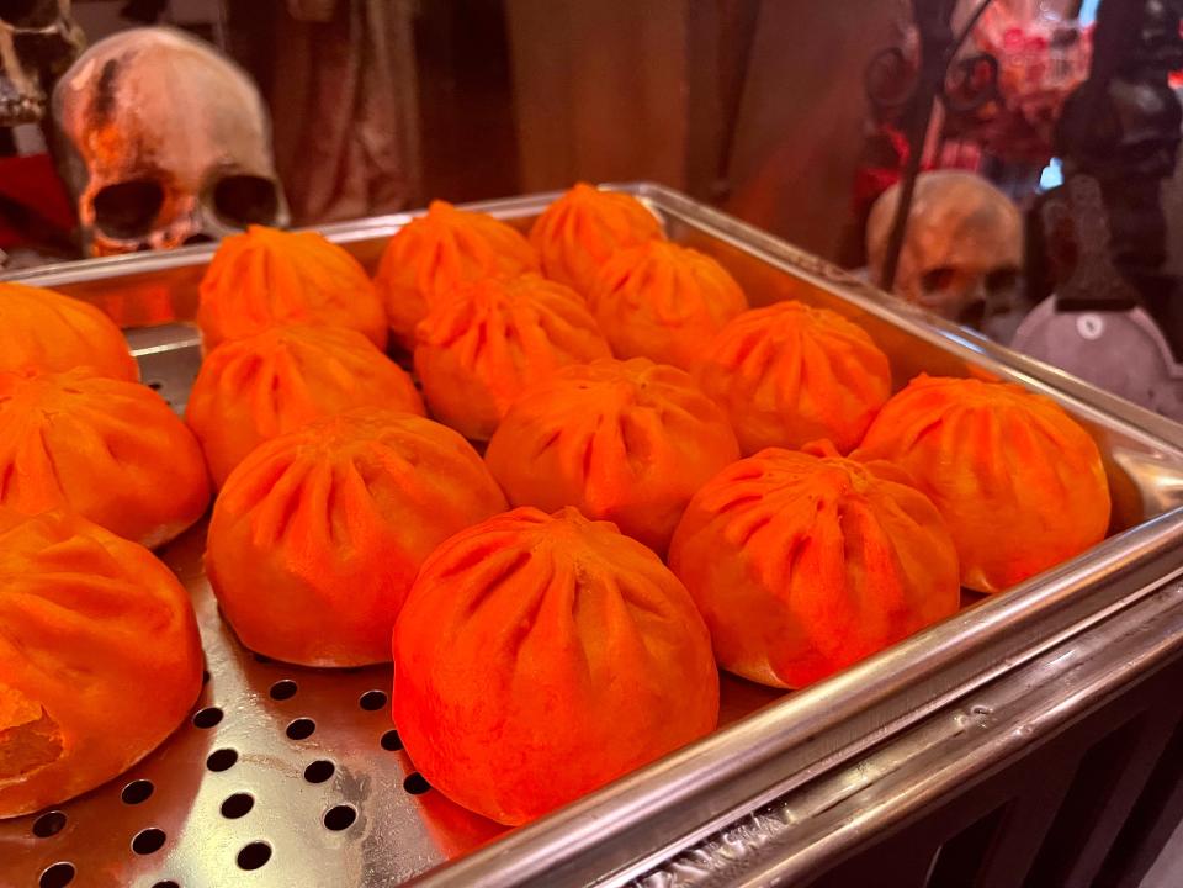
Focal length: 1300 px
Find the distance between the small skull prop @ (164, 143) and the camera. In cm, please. 80.9 centimetres.
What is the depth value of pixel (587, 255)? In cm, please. 81.3 centimetres.
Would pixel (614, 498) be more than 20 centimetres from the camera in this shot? Yes.
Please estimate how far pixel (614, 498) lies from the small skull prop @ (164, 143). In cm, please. 40.2 centimetres.
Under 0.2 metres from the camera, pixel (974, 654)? No.
